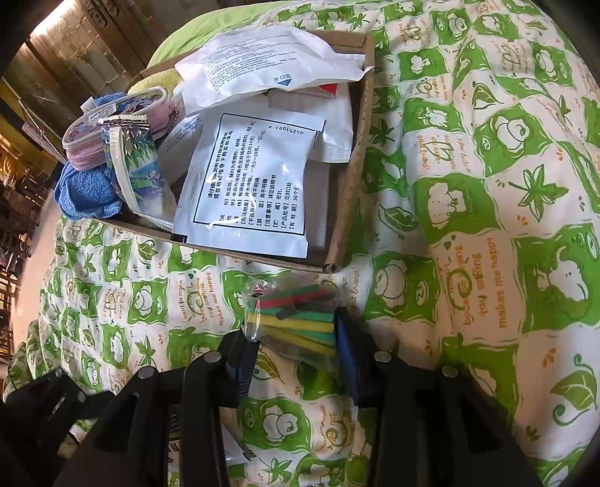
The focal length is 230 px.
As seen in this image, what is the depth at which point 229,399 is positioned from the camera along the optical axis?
0.06m

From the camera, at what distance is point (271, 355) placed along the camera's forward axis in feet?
0.37

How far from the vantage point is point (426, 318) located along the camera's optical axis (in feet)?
0.28

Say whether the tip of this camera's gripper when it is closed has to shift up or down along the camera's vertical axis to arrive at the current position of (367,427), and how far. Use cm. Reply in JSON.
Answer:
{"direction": "down", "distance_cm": 4.8}

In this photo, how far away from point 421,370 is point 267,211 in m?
0.10

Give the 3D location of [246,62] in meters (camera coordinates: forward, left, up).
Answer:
(0.105, 0.031, 0.119)

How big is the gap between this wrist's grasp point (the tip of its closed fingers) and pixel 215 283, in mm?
54

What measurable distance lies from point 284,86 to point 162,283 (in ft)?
0.49

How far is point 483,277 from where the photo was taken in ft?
0.20

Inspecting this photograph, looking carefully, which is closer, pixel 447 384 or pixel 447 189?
pixel 447 384

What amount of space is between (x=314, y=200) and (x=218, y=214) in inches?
1.95

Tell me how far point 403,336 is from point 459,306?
0.03 metres

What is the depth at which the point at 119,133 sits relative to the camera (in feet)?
0.30

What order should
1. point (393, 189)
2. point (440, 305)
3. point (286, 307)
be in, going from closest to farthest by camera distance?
1. point (440, 305)
2. point (286, 307)
3. point (393, 189)

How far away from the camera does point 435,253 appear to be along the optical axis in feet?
0.29

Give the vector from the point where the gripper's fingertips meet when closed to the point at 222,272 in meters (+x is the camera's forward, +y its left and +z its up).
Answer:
(0.004, 0.046, 0.025)

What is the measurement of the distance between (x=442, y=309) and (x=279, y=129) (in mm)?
120

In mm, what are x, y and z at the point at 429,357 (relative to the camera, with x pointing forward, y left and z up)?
(76, -54, -43)

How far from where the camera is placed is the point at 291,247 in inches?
4.26

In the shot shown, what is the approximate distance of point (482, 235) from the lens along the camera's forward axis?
6.7 centimetres

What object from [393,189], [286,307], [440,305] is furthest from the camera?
[393,189]

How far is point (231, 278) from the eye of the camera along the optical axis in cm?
13.1

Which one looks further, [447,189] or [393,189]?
[393,189]

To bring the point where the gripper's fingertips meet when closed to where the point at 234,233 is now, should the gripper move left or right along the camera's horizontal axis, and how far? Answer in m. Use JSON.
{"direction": "left", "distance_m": 0.031}

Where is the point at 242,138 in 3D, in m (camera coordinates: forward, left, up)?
(0.109, 0.029, 0.060)

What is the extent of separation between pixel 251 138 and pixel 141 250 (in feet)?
0.41

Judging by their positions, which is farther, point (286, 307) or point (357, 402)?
point (286, 307)
